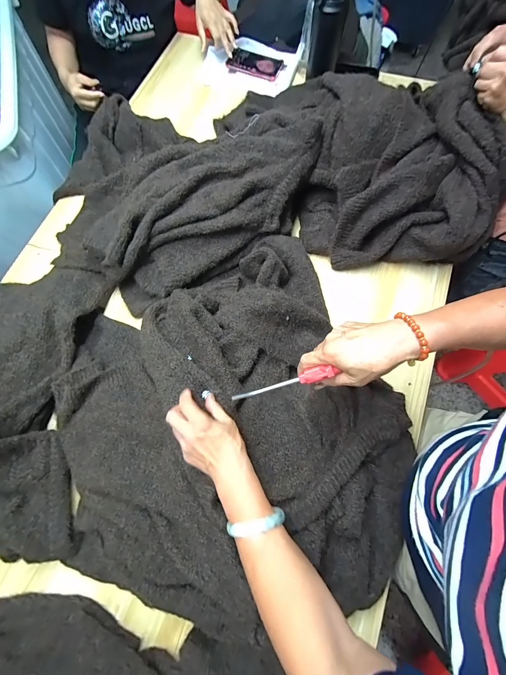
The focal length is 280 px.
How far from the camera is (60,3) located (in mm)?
749

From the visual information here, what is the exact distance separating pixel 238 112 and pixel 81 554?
1049mm

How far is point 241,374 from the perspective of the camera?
465 mm

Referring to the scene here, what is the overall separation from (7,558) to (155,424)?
35.7 centimetres

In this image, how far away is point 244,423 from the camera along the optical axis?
0.451 m

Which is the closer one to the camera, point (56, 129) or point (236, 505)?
point (236, 505)

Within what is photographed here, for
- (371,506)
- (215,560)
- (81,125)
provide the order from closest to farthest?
1. (215,560)
2. (371,506)
3. (81,125)

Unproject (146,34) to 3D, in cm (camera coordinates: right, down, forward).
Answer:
(-31.6, -90.3, 81.3)

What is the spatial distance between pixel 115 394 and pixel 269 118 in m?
0.651

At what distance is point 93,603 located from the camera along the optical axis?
18.47 inches

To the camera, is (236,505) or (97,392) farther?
(97,392)

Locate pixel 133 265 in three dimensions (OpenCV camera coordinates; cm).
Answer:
(-24.6, -15.0, 56.7)

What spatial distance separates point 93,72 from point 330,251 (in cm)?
103.0

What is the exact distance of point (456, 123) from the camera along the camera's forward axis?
524mm

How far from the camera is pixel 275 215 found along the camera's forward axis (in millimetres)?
574

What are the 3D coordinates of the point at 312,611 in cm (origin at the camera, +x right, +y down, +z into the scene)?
(5.5, 25.5, 25.9)

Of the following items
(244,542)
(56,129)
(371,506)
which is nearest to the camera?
(244,542)

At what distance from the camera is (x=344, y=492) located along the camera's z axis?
43.3 centimetres

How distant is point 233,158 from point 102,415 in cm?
57.2

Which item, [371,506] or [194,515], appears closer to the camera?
[194,515]

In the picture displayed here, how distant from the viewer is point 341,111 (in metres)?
0.576

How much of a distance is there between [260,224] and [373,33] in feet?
3.272

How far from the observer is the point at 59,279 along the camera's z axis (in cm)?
57.5
